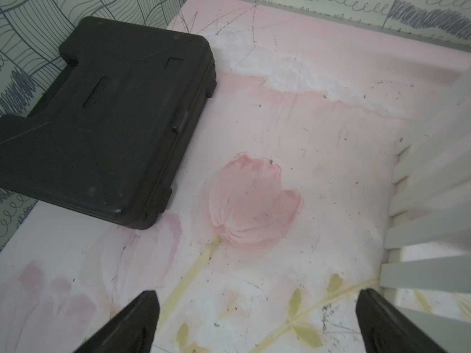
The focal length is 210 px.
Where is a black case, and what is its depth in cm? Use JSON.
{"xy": [91, 155], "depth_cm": 20.6}
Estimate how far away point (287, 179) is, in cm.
26.2
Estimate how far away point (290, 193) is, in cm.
25.6
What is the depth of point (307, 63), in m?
0.332
